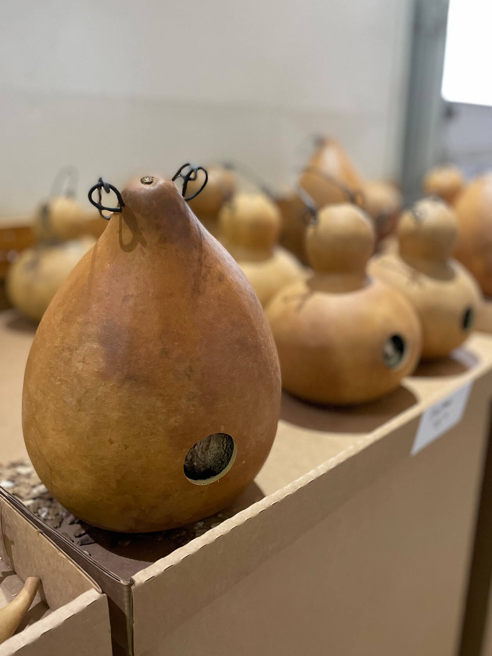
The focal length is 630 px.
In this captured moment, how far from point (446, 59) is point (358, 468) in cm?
165

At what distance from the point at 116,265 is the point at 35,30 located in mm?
799

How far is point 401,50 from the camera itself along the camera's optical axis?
1907 millimetres

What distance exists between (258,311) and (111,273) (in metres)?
0.13

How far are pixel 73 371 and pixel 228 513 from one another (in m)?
0.21

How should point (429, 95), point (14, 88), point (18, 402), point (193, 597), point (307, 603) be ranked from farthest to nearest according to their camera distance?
1. point (429, 95)
2. point (14, 88)
3. point (18, 402)
4. point (307, 603)
5. point (193, 597)

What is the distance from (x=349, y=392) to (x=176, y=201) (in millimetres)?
393

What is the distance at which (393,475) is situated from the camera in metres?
0.79

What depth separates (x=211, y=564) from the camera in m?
0.50

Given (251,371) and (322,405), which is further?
(322,405)

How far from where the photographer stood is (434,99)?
6.23ft

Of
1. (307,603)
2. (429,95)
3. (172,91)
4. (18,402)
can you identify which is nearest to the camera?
(307,603)

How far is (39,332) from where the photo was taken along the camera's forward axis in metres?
0.53

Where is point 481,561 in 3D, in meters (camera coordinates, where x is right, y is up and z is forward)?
(0.45, -0.44, 1.18)

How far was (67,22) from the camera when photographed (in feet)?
3.69

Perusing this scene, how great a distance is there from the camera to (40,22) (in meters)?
1.09

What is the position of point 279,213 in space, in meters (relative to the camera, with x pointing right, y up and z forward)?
(0.06, 0.22, 1.20)

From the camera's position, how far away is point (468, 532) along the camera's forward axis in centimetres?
107

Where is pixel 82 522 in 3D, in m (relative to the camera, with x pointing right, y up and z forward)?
(-0.15, -0.18, 0.58)

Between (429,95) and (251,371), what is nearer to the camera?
(251,371)

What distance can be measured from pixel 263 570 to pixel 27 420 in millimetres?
263

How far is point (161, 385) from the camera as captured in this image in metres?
0.48

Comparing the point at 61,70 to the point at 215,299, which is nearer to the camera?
the point at 215,299
